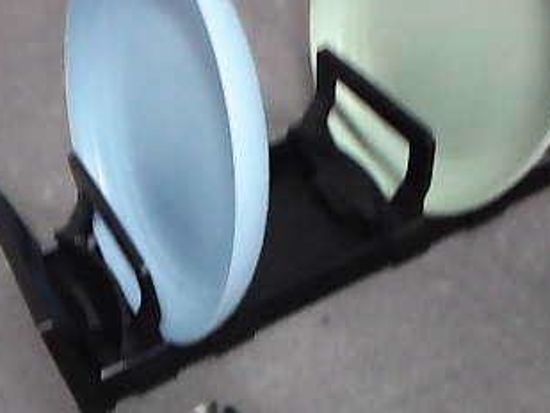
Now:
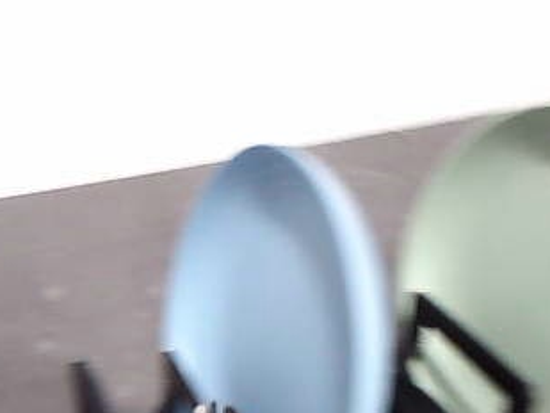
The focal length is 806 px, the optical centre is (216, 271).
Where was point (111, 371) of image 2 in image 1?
[30, 175]
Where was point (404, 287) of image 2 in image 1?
[314, 39]
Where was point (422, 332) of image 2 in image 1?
[332, 87]
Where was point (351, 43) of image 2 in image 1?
out of view
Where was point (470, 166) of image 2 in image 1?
out of view
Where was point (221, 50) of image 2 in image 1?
out of view
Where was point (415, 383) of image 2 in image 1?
[330, 141]
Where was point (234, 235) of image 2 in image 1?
[114, 18]
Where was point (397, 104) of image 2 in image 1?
out of view
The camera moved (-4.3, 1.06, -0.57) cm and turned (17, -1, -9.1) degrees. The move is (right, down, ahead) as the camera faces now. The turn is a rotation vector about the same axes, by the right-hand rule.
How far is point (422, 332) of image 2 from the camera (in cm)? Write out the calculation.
Match in image 1: (332, 87)
Lens distortion: small
Without the rotation = (332, 87) rotated by (-17, 1, 9.1) degrees = (352, 350)
Shift in x = 352 − 422 = -70 px
Pixels from centre = 352 − 216 = 136 px
Depth = (focal length × move right − pixels from centre × move ahead) ÷ shift = (806 × (-4.3) − 136 × (-0.57)) ÷ (-70) = (-3465.8 − (-77.52)) ÷ (-70) = -3388.28 ÷ (-70) = 48.4 cm
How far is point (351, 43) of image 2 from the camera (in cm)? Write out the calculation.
Match in image 1: out of view, so can't triangulate
Depth ≈ 81.8 cm
